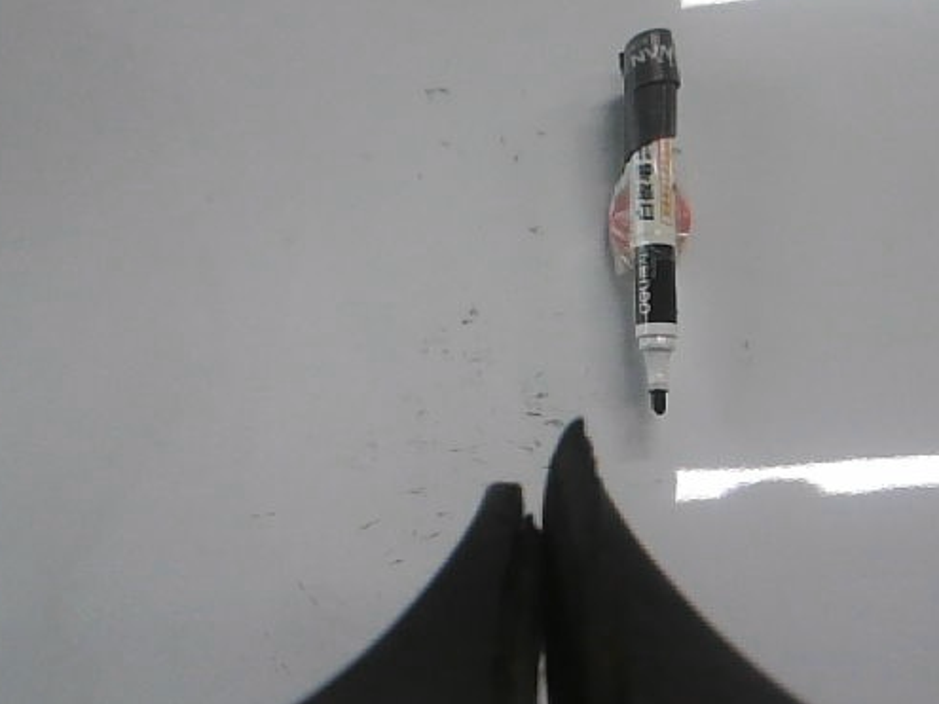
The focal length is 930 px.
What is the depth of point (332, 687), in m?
0.07
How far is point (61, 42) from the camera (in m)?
0.40
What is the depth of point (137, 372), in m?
0.36
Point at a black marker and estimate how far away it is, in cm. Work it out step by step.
Location: (647, 59)
Opposite edges: (649, 31), (662, 412)
Apparent size = √((662 − 649)² + (412 − 31)²) = 381 px
Physical size ≈ 13.8 cm
Distance = focal length × physical size / apparent size = 930 × 13.8 / 381 = 33.7 cm
